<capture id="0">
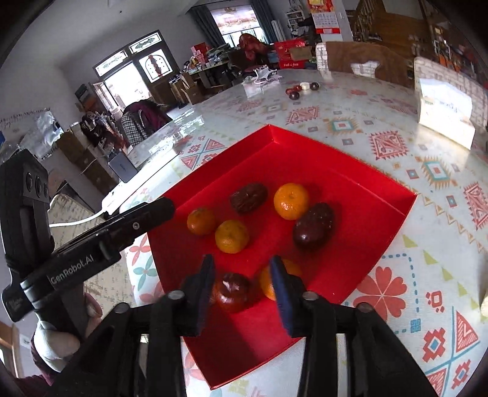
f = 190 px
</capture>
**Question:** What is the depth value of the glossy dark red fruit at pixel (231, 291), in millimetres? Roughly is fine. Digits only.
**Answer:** 137

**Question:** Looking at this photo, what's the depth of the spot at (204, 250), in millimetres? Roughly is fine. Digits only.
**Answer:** 203

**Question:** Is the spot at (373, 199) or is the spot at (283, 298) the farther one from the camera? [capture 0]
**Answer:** spot at (373, 199)

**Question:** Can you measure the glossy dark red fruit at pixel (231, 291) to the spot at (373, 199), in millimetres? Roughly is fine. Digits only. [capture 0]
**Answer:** 171

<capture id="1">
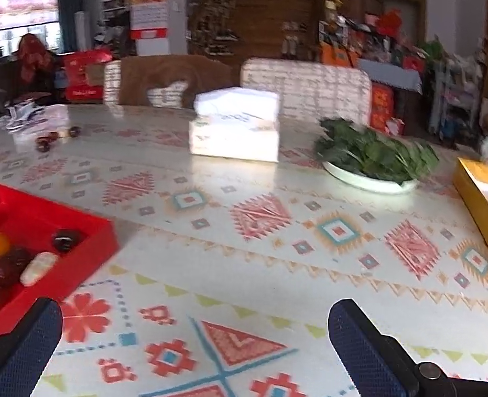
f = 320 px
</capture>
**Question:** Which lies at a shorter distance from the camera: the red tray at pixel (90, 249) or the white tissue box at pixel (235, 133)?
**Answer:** red tray

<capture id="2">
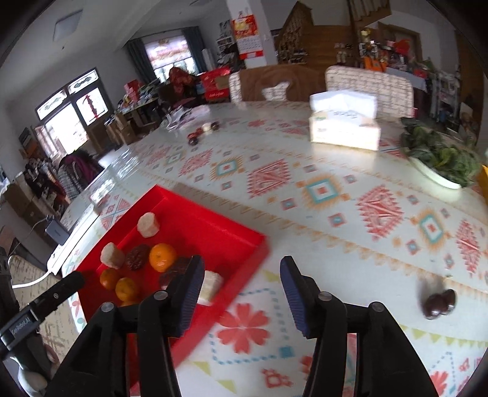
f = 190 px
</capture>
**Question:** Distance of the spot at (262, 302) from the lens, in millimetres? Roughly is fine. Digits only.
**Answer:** 173

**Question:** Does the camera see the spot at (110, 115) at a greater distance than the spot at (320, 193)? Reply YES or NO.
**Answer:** YES

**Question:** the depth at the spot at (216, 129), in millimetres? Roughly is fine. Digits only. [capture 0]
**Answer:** 414

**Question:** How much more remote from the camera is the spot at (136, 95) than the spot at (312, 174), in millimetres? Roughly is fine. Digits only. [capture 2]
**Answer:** 2743

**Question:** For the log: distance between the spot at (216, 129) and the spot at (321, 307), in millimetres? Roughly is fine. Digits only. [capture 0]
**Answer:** 430

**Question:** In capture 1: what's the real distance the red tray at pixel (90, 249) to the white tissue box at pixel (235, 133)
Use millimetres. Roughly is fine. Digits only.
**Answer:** 304

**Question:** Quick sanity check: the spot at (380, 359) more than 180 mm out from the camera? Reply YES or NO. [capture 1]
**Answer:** NO

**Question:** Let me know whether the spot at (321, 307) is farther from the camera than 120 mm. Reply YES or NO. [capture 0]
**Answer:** NO

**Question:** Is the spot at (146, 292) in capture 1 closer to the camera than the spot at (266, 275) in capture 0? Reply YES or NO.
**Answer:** NO

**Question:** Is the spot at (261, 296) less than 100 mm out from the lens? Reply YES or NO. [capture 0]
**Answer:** NO

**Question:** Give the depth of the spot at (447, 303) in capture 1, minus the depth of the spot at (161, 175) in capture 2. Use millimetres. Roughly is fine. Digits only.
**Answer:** -156

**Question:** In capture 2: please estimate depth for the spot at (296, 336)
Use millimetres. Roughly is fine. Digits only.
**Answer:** 140

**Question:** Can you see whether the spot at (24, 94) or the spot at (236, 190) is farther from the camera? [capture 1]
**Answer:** spot at (24, 94)

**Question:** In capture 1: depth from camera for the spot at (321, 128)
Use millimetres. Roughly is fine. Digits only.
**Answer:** 704

